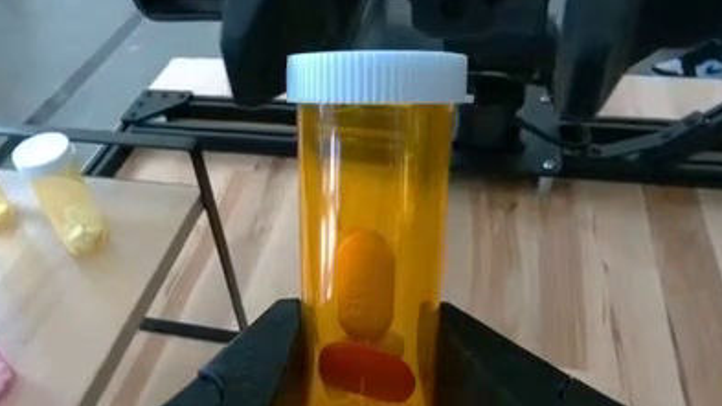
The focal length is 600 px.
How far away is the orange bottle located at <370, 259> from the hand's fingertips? 2.4 centimetres
